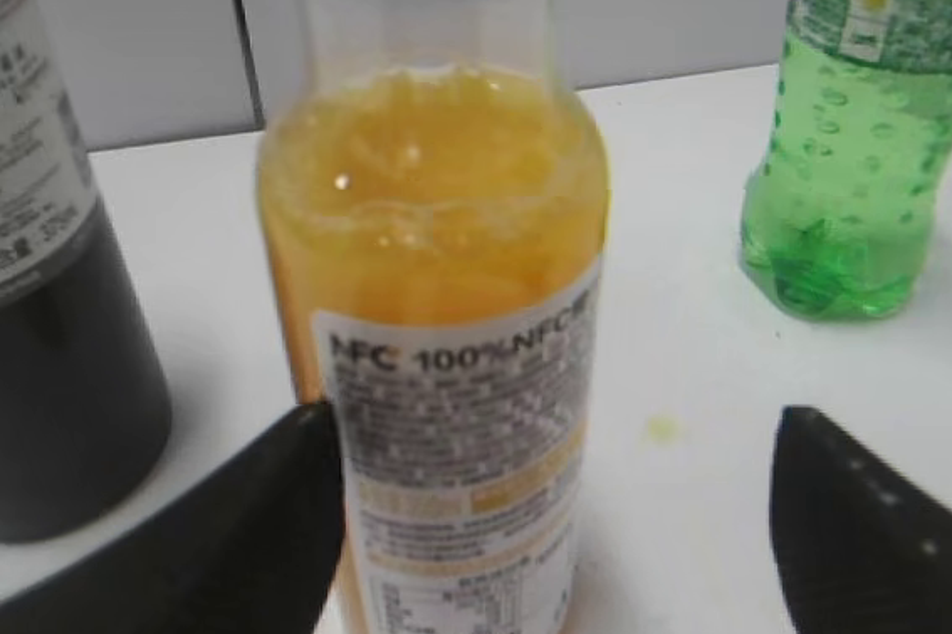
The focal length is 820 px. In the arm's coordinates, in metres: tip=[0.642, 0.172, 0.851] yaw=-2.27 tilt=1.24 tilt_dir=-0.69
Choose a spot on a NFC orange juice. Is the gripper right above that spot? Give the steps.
NFC orange juice: pixel (439, 371)
Where the gripper would land: (554, 562)
Offset right in the picture ≈ -0.015 m
Offset up in the picture ≈ 0.001 m
Picture right, in the arm's axes = (cos(yaw), sin(yaw)) = (cos(-2.27), sin(-2.27)) = (-0.644, -0.765)
Picture up, in the arm's axes = (-sin(yaw), cos(yaw)) = (0.765, -0.644)
Move = offset right × picture right + offset up × picture up = -0.015 × (-0.644, -0.765) + 0.001 × (0.765, -0.644) = (0.010, 0.011) m
Target = tip + move = (0.642, 0.172) + (0.010, 0.011) = (0.652, 0.183) m
Distance to move = √(0.010² + 0.011²) = 0.015 m
Lined up (within 0.02 m)? 0.015 < 0.02, so yes
